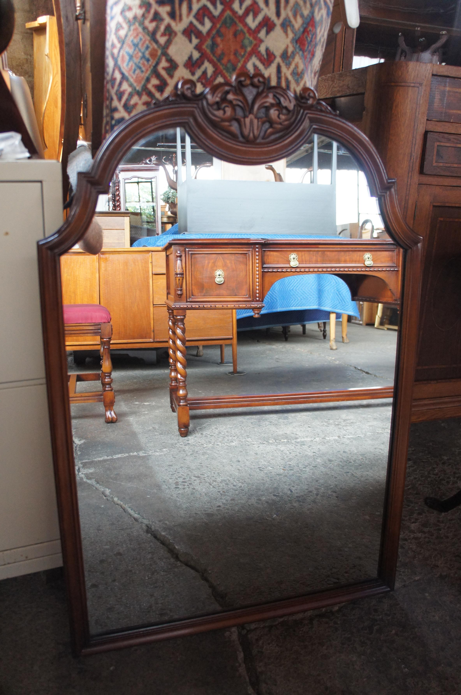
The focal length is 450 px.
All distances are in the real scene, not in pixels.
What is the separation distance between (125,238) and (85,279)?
1.04 feet

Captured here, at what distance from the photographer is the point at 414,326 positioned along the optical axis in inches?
25.8

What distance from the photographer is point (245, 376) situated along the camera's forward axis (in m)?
2.21

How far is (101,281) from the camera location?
221 cm

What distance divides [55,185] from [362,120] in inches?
42.8

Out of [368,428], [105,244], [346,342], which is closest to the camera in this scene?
[368,428]

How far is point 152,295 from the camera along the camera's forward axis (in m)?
2.28

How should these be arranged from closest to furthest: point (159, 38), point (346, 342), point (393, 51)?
point (159, 38) < point (393, 51) < point (346, 342)

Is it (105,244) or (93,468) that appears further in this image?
(105,244)

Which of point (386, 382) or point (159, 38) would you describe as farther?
point (386, 382)

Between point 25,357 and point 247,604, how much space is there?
482 mm

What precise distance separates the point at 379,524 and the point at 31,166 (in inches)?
33.9

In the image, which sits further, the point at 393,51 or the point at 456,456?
the point at 393,51

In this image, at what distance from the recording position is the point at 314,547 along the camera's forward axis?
2.65 feet

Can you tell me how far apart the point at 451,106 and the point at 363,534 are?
3.93 ft

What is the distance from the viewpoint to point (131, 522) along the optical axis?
891mm

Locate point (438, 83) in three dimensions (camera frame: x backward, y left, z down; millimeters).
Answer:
(-1273, -588, -745)

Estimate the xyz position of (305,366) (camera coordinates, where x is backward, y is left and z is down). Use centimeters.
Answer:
(-236, -39, 10)

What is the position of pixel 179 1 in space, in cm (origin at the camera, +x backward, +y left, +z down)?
(-52, 6, -40)

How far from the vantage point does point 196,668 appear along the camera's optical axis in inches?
22.5

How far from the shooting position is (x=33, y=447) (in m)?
0.67

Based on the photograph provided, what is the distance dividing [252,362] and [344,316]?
611mm

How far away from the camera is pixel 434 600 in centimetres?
69
